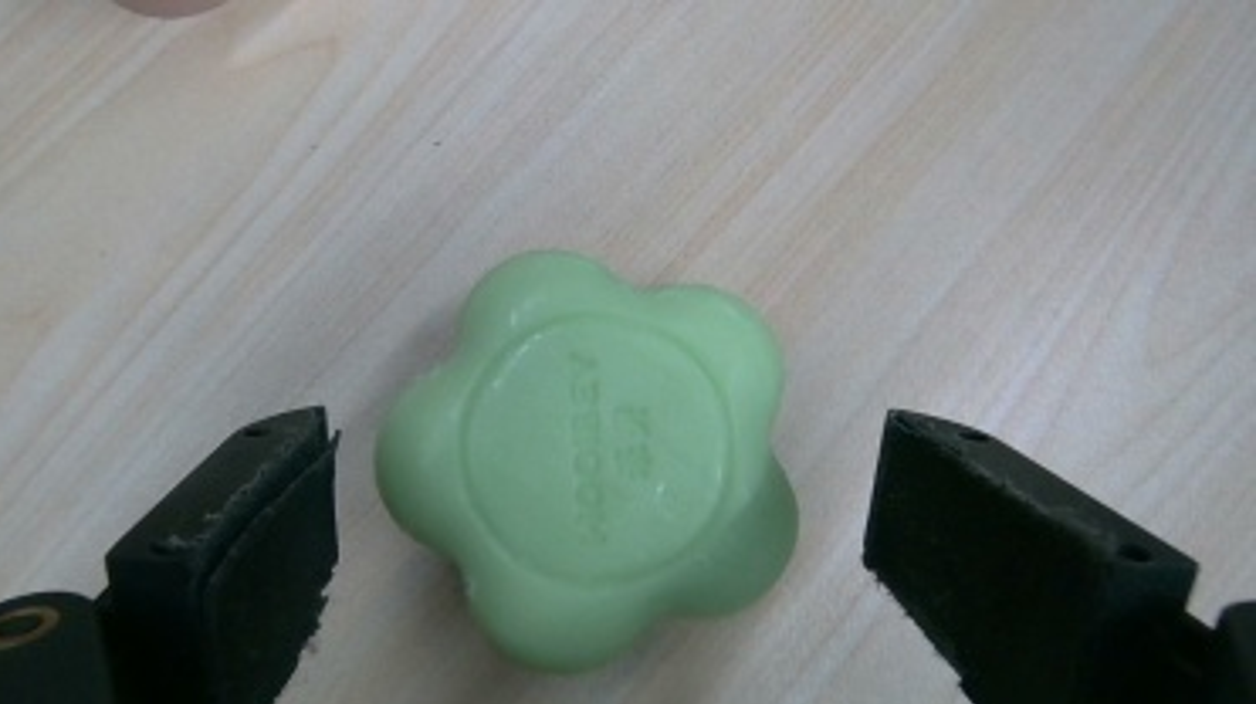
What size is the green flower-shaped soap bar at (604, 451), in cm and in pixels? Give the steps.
Real size ≈ 5.9 cm
Opposite edges: (475, 290), (729, 607)
Size in pixels = √((729 − 475)² + (607 − 290)²) = 406 px
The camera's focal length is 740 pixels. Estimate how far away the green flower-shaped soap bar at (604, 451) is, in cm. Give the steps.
Depth = focal length × real size / size in pixels = 740 × 5.9 / 406 = 10.8 cm
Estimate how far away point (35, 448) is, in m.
0.14
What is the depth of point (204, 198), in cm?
14.8
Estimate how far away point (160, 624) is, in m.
0.06
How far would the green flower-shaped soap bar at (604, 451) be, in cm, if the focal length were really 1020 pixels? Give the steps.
Depth = focal length × real size / size in pixels = 1020 × 5.9 / 406 = 14.8 cm
